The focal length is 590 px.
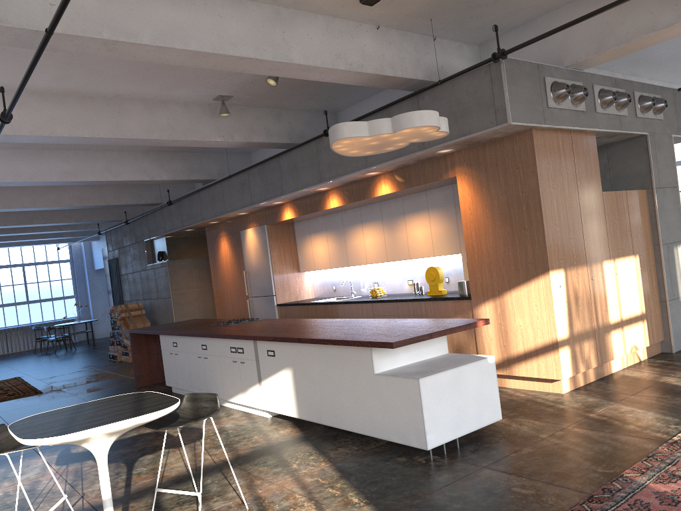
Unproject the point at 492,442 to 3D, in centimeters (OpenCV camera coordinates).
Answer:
(104, 142, 483)

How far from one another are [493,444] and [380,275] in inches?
185

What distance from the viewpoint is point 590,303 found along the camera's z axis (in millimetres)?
6345

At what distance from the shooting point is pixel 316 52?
5.52 meters

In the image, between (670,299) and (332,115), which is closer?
(670,299)

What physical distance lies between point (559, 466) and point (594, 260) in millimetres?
2988

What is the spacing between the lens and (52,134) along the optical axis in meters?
6.73

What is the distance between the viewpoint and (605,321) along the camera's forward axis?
6.51 m

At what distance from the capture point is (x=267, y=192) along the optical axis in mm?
9144

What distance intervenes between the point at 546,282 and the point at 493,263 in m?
0.69

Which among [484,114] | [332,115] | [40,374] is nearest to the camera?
[484,114]

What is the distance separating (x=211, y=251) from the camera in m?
12.1

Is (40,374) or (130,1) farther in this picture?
(40,374)

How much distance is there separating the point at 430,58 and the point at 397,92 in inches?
67.9

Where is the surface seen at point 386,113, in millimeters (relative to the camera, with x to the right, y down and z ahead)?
(244, -1799, 6841)

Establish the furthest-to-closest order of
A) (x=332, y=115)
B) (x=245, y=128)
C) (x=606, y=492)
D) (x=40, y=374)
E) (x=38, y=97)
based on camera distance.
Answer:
1. (x=40, y=374)
2. (x=332, y=115)
3. (x=245, y=128)
4. (x=38, y=97)
5. (x=606, y=492)

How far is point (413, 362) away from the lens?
17.0 feet

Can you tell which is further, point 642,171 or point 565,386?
point 642,171

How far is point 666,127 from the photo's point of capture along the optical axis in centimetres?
754

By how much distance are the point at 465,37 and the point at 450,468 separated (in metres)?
4.72

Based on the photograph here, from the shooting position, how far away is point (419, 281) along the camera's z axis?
8.55 m

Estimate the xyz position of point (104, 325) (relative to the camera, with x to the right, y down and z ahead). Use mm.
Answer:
(-9572, 2103, 21616)

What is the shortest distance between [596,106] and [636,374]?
9.76 feet
